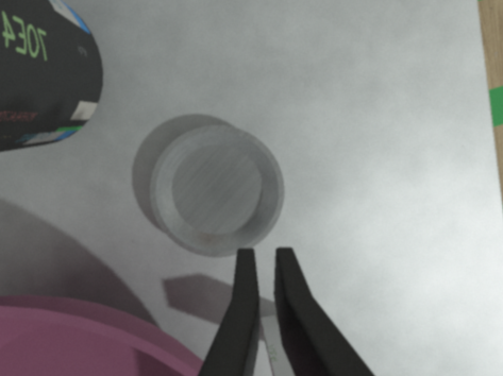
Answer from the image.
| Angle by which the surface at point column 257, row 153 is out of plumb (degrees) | 39° |
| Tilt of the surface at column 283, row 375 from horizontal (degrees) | 90° |
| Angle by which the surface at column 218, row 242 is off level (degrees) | 50° |
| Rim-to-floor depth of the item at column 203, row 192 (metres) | 0.009 m |
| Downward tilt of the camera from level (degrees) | 79° |
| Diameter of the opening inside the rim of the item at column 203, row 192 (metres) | 0.064 m |
